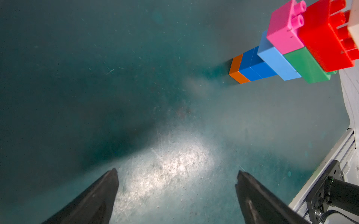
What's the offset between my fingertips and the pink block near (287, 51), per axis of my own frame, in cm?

11.1 cm right / 8.0 cm up / 7.6 cm forward

